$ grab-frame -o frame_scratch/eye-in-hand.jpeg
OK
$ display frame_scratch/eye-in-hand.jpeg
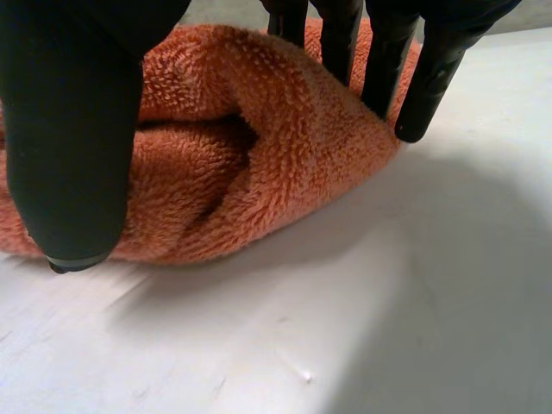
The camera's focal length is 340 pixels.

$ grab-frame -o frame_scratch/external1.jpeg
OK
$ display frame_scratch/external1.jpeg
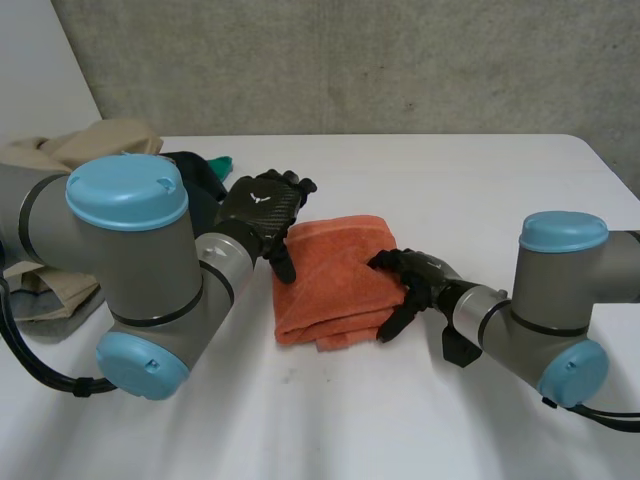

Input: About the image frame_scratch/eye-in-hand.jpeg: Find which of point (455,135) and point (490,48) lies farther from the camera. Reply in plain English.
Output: Point (490,48) is the more distant one.
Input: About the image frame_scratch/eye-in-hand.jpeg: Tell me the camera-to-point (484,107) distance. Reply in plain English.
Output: About 21.0 cm.
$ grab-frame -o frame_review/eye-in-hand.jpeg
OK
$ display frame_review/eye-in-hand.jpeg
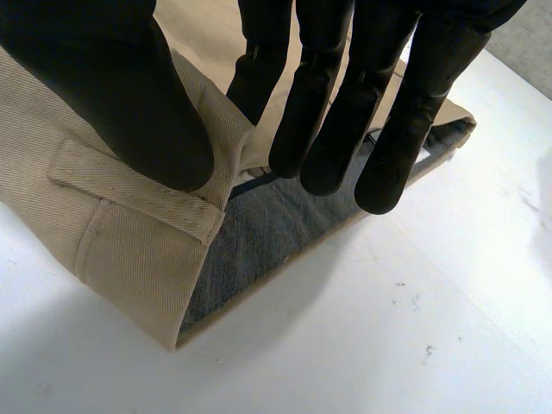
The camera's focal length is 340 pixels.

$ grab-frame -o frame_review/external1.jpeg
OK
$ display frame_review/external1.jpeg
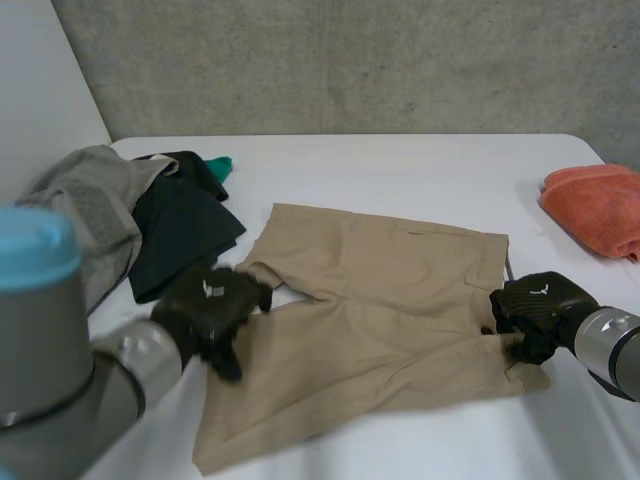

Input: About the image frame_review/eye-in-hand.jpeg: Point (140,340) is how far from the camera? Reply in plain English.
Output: Estimated at 12.1 cm.
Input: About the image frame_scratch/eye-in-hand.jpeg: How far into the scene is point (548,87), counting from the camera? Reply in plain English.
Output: That's 22.3 cm.
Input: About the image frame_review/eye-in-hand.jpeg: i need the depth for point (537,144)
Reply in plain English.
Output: Its depth is about 39.4 cm.
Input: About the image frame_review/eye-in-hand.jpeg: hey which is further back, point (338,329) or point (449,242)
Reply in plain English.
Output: Point (449,242).
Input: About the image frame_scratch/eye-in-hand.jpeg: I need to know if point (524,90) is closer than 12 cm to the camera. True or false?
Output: False.
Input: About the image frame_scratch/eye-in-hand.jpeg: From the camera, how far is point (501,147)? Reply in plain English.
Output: Roughly 16.1 cm from the viewpoint.
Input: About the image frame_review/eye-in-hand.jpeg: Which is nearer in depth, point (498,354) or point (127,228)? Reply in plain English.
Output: Point (127,228) is nearer.
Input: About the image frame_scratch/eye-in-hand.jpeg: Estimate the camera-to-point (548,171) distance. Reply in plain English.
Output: 13.8 cm, roughly.
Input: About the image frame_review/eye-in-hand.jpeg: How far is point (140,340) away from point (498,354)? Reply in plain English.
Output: About 18.2 cm, straight-line.
